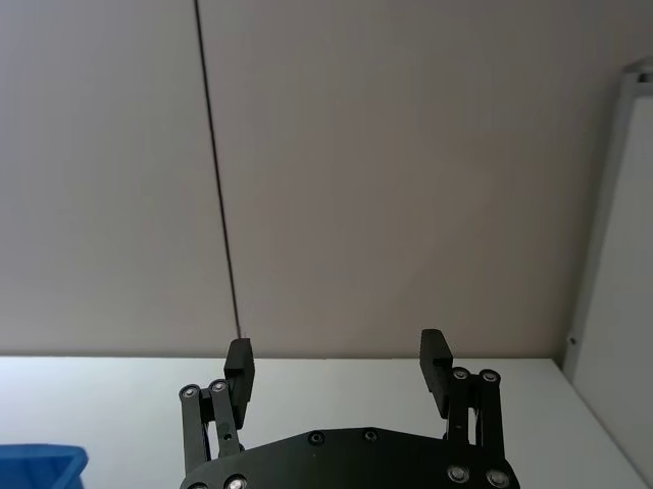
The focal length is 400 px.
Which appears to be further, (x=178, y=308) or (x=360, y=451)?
(x=178, y=308)

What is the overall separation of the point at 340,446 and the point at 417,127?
39.6 cm

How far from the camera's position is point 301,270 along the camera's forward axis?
52.4 cm

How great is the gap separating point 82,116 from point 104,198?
98mm

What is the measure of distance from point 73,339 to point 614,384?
69.7 cm

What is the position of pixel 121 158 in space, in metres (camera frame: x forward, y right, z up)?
(0.481, -0.244, 0.105)

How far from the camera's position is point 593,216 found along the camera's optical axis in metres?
0.467

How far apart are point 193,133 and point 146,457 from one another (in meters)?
0.355

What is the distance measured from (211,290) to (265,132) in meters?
0.225

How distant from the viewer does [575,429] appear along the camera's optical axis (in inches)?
17.44

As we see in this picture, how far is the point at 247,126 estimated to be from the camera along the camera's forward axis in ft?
1.502

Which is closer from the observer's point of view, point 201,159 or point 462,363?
point 201,159

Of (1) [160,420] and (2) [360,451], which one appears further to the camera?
(1) [160,420]

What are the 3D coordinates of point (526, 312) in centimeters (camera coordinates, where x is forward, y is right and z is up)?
(52.4, 26.6, -8.8)

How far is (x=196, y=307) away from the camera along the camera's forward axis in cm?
55.5

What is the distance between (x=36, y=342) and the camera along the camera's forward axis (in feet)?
1.930

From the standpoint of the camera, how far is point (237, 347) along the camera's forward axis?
0.163m

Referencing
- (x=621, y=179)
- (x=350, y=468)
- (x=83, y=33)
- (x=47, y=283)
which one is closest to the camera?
(x=350, y=468)

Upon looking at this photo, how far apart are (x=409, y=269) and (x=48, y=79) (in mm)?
478

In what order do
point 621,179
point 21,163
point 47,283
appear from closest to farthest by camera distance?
point 621,179
point 21,163
point 47,283

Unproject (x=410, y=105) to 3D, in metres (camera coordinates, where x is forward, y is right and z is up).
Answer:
(0.436, 0.094, 0.152)

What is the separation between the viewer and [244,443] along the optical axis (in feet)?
1.405

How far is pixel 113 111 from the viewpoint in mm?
460
